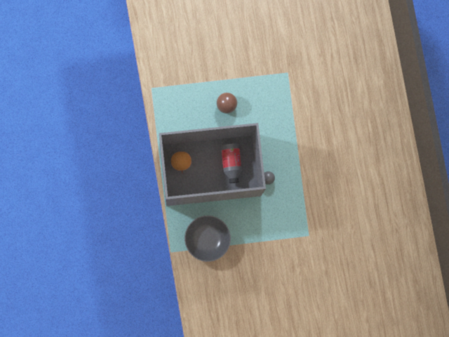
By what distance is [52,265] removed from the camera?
15.982ft

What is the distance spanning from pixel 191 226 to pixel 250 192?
0.795 ft

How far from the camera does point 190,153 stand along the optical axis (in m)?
4.300

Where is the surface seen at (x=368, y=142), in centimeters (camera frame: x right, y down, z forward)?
(45.7, -8.1, 432.8)

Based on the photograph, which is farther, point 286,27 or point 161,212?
point 161,212

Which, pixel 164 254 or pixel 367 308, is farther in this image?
pixel 164 254

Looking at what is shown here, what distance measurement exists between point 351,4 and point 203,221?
33.31 inches

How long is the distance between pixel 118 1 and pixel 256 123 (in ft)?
3.698

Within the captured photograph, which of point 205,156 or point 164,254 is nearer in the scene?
point 205,156

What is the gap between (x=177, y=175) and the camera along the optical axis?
14.073ft

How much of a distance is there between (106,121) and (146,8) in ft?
2.301

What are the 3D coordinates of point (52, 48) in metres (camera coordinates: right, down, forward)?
(-0.626, -0.435, 4.966)

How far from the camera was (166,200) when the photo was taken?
4098 millimetres

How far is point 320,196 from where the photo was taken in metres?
4.302

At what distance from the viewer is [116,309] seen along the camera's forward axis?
4860 millimetres

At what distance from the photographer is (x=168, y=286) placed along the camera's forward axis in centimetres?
487.8

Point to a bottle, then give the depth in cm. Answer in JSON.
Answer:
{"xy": [231, 161], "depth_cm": 424.4}

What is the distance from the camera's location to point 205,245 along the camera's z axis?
4.265m
